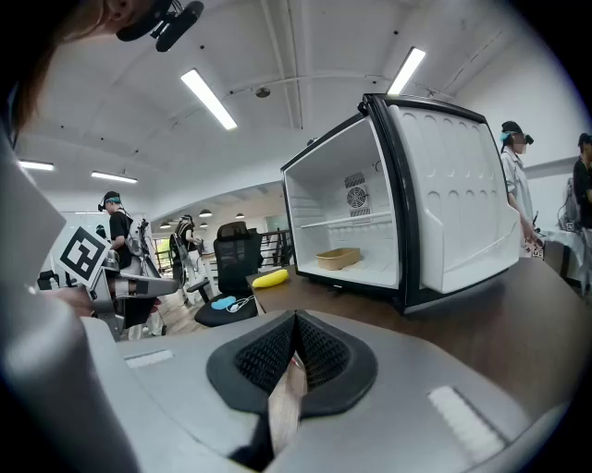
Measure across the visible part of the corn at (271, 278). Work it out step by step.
Actual span ≈ 15.7 cm
Endpoints: (253, 286), (288, 272)
Span in pixels = √((288 - 253)² + (286 - 272)²) = 38 px
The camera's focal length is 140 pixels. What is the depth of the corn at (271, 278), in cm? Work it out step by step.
Distance from the camera = focal length × actual span / span in pixels = 140 × 15.7 / 38 = 57.8 cm
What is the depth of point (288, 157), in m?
2.884
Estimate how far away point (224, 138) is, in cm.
259.6
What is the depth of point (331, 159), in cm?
46.3
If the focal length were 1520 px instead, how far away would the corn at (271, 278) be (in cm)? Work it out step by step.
Distance from the camera = focal length × actual span / span in pixels = 1520 × 15.7 / 38 = 628.0 cm
